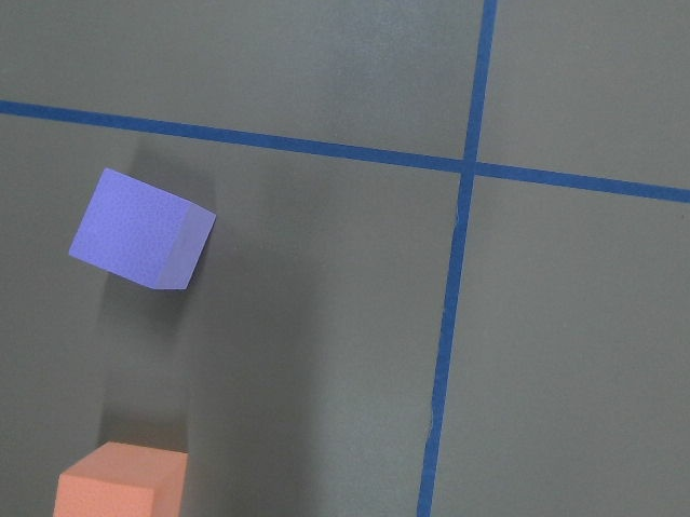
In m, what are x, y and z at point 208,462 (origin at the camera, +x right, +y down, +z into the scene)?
(-0.100, 0.150, 0.368)

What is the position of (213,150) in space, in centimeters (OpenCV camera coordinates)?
(-10.0, -8.2, 37.6)

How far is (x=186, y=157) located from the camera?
1.235ft

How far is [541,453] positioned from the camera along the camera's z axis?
36.4 centimetres

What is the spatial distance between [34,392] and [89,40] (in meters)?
0.270

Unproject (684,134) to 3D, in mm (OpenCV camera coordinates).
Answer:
(254, -93, 371)

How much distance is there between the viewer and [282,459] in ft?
1.203

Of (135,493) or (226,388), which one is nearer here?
(135,493)

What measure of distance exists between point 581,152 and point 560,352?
14.9 centimetres

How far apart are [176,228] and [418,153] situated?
7.16 inches

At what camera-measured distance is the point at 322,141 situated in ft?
1.231

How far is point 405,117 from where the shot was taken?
1.229 feet

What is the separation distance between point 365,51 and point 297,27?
0.055 m

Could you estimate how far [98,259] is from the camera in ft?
1.031

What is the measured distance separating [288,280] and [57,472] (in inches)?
8.78

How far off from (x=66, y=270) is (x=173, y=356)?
0.104 m

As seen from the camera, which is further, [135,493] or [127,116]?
[127,116]

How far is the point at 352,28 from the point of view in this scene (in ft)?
1.239

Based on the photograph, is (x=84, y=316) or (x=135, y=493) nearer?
(x=135, y=493)

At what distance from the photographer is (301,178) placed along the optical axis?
1.228ft

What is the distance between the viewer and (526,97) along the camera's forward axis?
1.226 feet
